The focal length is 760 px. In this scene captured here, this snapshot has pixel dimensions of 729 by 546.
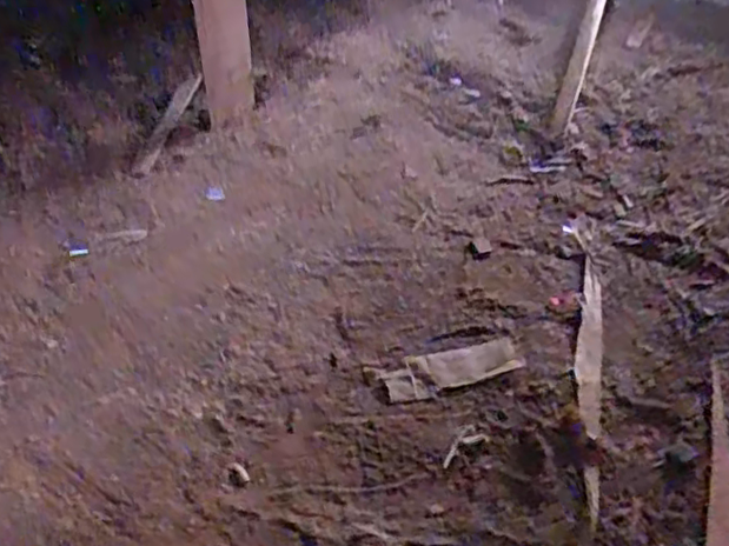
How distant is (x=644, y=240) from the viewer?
3.054 feet

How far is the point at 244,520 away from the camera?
66.0cm

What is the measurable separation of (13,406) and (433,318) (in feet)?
1.44

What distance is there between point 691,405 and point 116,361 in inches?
22.71

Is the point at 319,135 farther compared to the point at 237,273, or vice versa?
the point at 319,135

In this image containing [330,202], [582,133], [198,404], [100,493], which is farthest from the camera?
[582,133]

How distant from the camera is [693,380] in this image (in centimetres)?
77.6

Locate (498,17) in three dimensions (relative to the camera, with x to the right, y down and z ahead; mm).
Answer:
(221, -422, 1265)

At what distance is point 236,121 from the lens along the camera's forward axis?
3.432 feet

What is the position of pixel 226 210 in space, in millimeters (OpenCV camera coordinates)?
(-167, -76, 921)

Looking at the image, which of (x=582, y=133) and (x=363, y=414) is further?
(x=582, y=133)

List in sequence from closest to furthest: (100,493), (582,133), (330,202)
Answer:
(100,493) < (330,202) < (582,133)

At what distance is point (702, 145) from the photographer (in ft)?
3.42

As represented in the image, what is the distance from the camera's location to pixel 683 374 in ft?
2.57

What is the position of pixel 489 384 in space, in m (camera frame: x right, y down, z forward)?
(0.125, 0.111, 0.768)

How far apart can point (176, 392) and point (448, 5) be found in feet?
2.73

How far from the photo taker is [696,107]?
1.11 meters

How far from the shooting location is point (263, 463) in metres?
0.70

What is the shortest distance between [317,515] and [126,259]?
1.288 ft

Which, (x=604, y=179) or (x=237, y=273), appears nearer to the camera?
(x=237, y=273)

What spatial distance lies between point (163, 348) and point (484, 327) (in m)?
0.34

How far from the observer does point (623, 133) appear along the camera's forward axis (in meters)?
1.09

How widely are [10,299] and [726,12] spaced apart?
1196 millimetres
